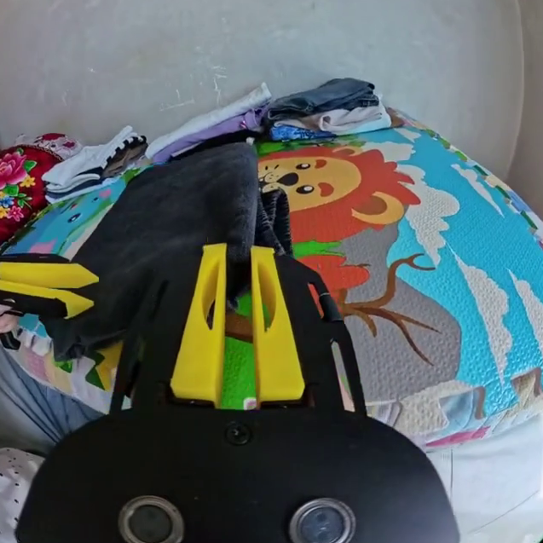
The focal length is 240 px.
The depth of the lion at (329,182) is 38.7 cm.
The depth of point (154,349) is 6.6 cm.
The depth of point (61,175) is 62.6 cm.
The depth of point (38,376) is 26.0 cm.
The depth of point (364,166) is 41.0 cm.
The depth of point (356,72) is 67.6 cm.
